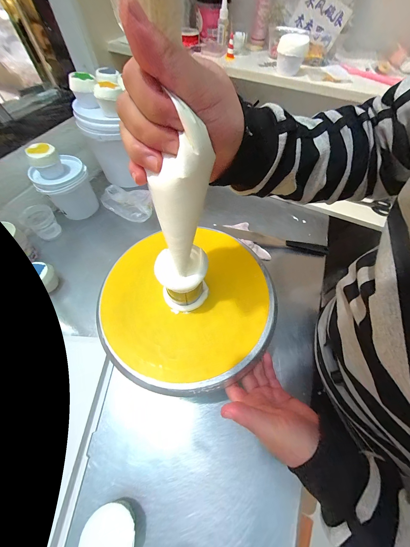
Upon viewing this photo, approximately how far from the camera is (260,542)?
295 mm

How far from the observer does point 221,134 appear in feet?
0.471

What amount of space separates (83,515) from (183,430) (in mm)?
162

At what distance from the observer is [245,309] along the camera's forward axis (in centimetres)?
32.1

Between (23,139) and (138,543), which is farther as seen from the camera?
(23,139)

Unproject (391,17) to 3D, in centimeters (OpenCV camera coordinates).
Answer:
(43.7, -59.8, 43.9)

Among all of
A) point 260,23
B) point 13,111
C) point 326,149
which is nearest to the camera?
point 326,149

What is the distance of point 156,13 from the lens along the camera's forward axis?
0.103m

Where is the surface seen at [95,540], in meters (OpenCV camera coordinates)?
(-0.135, 0.331, 0.263)

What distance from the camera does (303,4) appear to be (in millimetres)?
472

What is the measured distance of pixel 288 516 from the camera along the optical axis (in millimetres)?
314

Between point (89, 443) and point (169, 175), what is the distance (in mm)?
434

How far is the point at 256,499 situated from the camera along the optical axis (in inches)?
12.56

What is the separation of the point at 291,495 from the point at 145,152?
506 mm

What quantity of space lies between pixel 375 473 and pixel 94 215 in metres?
0.733

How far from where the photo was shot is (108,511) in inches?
11.08

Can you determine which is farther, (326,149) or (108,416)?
(108,416)

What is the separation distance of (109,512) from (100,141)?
28.36 inches

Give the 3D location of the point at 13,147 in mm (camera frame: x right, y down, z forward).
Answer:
(-430, -284, 441)

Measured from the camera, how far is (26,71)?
0.560m

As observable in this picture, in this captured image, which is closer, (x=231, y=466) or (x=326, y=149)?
(x=326, y=149)

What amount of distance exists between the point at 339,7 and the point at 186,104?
2.374 feet

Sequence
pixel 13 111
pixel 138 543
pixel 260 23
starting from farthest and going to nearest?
pixel 260 23 → pixel 13 111 → pixel 138 543
